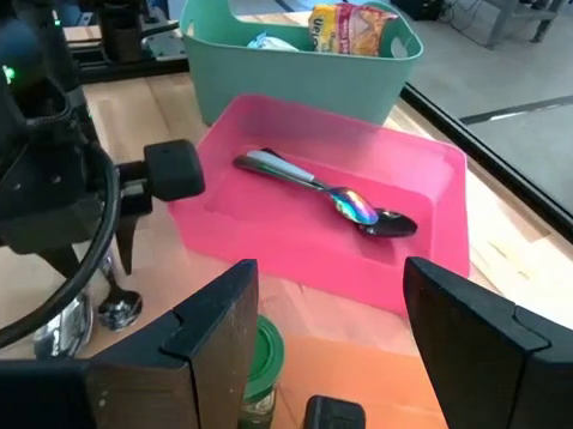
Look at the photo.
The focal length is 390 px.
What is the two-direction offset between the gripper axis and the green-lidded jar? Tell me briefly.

2.9cm left and 8.2cm down, then it's aligned.

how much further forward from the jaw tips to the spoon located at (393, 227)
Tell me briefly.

26.6cm forward.

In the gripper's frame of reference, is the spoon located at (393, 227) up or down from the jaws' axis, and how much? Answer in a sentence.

Go 9.5cm down.

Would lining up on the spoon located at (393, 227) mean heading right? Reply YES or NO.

YES

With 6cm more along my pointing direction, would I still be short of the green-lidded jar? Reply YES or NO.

NO

